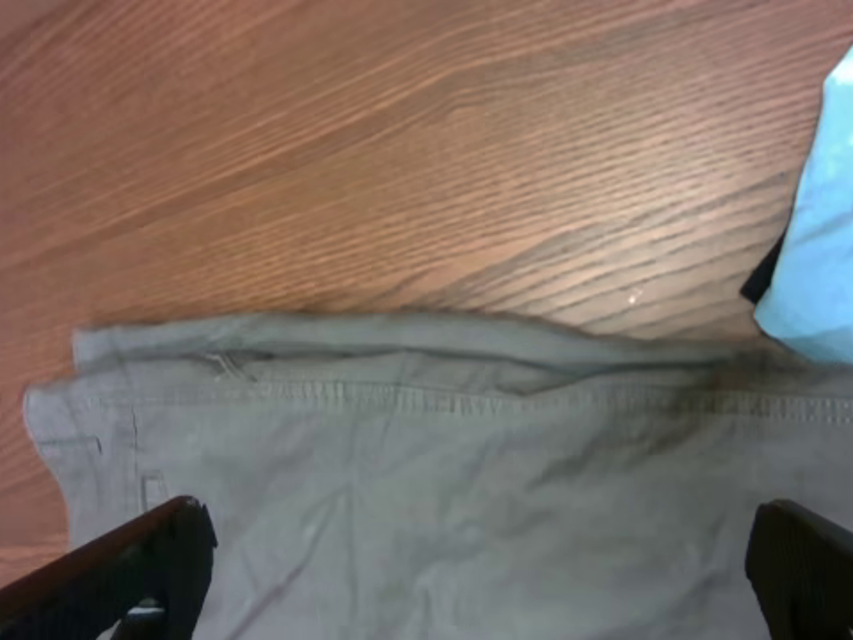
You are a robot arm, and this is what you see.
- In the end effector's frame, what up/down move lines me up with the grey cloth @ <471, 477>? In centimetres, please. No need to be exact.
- down 14 centimetres
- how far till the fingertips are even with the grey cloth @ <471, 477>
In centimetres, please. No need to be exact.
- 18 centimetres
